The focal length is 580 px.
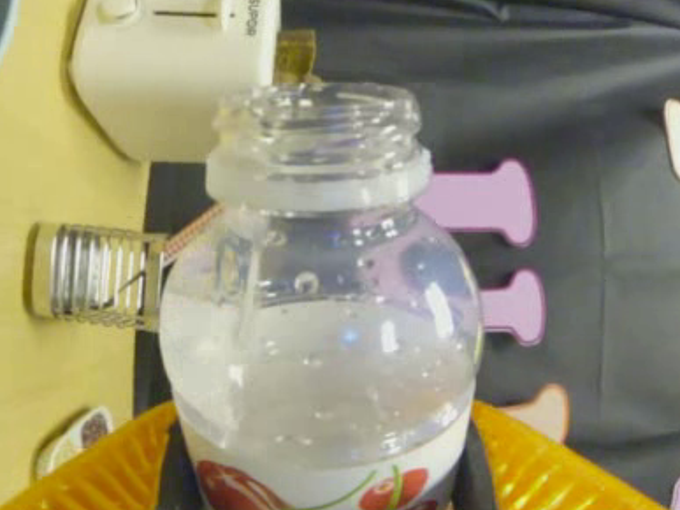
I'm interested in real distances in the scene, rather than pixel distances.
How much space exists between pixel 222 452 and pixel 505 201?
950 millimetres

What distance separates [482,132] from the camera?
102.9cm

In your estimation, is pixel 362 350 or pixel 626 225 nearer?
pixel 362 350

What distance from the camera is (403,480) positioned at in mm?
103

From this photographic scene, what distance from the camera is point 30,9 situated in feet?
1.145

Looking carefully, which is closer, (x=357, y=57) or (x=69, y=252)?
(x=69, y=252)

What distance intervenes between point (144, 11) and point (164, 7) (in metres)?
0.017

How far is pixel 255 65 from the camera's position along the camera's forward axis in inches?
17.14

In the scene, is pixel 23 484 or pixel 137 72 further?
pixel 137 72

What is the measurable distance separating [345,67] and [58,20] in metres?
0.710

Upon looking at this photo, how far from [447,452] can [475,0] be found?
1247 millimetres

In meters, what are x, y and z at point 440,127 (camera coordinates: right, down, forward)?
(0.185, -0.264, 1.022)

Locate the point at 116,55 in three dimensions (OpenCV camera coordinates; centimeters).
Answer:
(-18.4, -18.2, 42.0)

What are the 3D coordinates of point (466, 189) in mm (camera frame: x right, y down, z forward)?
(222, -128, 987)

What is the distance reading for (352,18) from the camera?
108.1 cm

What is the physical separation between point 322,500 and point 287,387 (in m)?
0.028

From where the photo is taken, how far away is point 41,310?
0.393 metres

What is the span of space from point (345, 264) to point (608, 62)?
128.4 centimetres

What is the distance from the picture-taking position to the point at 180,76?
0.434m

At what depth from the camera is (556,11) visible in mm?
1140

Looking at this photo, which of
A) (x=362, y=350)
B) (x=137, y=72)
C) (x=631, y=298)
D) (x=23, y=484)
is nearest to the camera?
(x=362, y=350)

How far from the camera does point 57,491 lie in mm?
97

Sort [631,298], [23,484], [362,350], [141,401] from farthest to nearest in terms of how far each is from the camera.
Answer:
1. [631,298]
2. [141,401]
3. [23,484]
4. [362,350]
